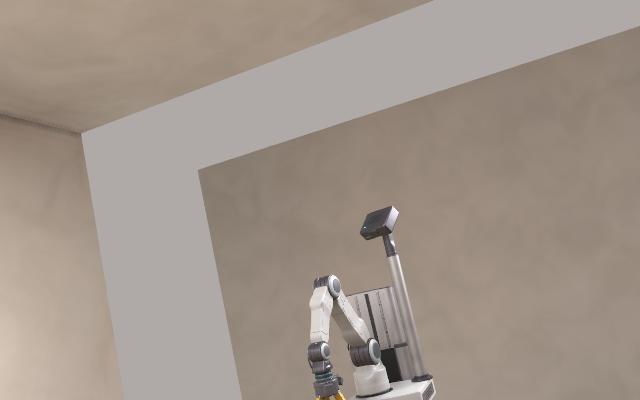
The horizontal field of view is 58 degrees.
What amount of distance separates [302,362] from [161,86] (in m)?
2.715

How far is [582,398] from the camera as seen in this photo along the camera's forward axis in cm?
423.4

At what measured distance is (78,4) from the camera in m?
2.430

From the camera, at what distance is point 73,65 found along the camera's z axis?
294.2 cm

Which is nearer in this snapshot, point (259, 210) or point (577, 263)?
point (577, 263)

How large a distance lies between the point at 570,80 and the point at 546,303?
1.702 m

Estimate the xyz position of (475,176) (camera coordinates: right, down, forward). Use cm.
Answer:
(123.6, -18.7, 461.3)

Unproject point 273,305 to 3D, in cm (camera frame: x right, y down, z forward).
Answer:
(-41.2, 93.4, 513.6)

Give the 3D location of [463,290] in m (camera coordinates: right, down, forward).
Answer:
(1.133, 0.714, 4.581)

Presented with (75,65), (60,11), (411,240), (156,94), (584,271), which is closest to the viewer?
(60,11)

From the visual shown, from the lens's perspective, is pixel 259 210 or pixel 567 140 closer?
pixel 567 140

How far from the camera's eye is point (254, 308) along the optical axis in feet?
17.055

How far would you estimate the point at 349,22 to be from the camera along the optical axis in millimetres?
3160

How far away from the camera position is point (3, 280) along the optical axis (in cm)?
304.1

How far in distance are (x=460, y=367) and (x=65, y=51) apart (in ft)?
11.644

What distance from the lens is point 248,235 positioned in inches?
207.56

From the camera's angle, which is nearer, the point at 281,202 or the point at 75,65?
the point at 75,65

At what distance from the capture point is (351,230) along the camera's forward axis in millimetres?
4937

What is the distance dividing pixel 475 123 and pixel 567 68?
2.576 feet

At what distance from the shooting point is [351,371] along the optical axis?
4.848 meters

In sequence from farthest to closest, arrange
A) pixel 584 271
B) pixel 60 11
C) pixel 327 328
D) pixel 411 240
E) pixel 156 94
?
pixel 411 240 → pixel 584 271 → pixel 156 94 → pixel 60 11 → pixel 327 328

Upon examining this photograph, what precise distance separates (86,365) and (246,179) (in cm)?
234.1

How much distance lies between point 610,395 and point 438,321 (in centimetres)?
130.7
